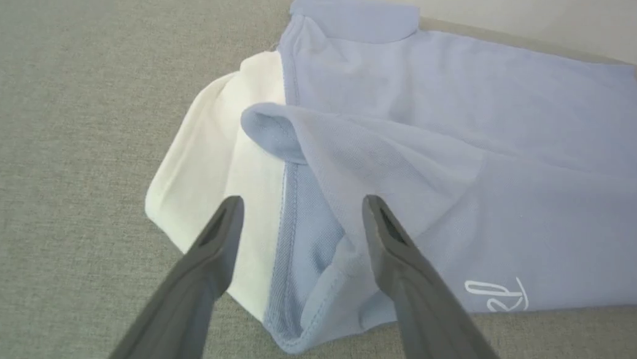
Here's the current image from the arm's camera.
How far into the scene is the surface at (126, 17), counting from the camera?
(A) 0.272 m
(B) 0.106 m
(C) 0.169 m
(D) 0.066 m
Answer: (A) 0.272 m
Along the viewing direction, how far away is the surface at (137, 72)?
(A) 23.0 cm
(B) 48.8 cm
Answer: (A) 23.0 cm
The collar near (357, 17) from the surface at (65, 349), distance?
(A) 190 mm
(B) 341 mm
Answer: (B) 341 mm
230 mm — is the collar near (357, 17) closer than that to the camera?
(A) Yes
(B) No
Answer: (B) No
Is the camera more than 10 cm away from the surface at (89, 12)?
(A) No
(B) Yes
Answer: (B) Yes
